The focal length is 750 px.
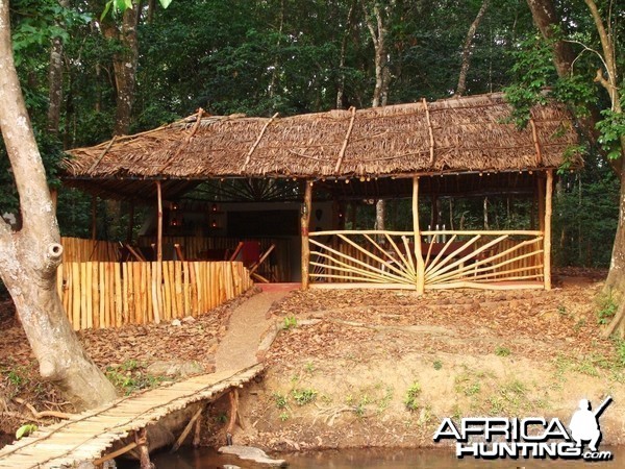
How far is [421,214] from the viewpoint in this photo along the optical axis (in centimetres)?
2178

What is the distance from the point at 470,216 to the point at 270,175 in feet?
36.4

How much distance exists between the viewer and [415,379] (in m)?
8.91

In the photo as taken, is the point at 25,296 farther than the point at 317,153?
No

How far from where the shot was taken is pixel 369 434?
8461 millimetres

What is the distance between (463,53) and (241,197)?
667 centimetres

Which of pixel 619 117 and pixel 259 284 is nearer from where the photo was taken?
pixel 619 117

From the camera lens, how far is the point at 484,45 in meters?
20.7

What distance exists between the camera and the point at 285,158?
1212cm

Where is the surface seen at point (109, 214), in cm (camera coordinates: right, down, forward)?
(-463, -46, 1703)

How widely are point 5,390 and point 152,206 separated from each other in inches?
292

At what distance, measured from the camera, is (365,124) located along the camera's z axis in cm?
1300

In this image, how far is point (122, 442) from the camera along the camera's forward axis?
7254 millimetres

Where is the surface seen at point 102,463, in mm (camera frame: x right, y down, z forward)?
(-1869, 2036, 6641)

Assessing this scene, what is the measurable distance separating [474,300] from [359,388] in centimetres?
298

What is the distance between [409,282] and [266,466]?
503 centimetres

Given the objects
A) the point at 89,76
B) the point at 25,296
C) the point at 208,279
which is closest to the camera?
the point at 25,296

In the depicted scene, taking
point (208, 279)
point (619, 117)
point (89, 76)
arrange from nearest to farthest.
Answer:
1. point (619, 117)
2. point (208, 279)
3. point (89, 76)

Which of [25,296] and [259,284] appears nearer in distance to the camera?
[25,296]

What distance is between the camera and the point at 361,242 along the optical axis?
53.4 feet

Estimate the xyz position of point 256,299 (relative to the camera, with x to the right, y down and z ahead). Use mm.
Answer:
(-880, 1028, 11773)

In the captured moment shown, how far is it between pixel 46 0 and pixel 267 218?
812cm

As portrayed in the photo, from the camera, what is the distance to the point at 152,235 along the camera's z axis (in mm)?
15273
